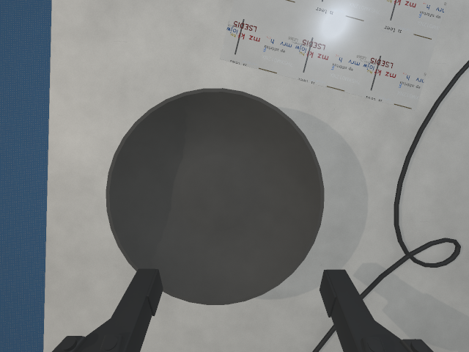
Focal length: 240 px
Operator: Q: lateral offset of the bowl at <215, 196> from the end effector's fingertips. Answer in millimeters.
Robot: 25mm left
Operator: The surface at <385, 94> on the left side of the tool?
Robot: No
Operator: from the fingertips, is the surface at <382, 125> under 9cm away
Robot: No
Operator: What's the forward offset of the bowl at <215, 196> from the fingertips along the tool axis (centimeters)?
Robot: 12.6cm
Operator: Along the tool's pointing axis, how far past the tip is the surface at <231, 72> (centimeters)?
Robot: 18.4cm
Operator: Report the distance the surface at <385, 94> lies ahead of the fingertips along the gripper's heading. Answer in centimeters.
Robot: 17.8cm
